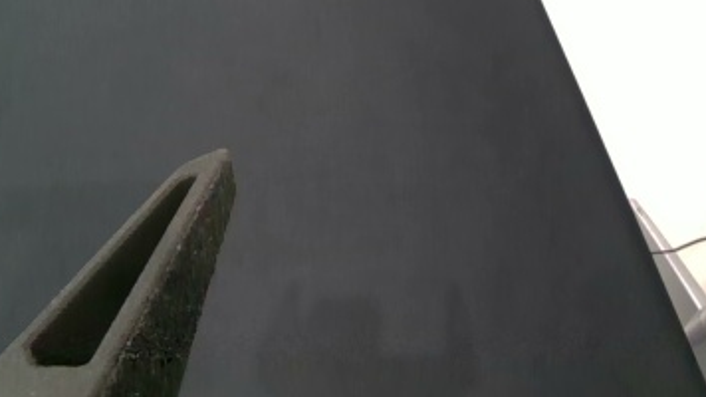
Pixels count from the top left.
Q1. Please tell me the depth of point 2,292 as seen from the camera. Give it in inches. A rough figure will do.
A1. 17

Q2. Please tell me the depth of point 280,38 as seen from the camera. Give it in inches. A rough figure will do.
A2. 22

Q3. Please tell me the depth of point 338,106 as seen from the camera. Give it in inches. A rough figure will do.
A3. 21

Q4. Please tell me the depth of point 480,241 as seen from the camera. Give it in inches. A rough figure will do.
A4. 18

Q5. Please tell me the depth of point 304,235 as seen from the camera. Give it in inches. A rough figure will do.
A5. 18

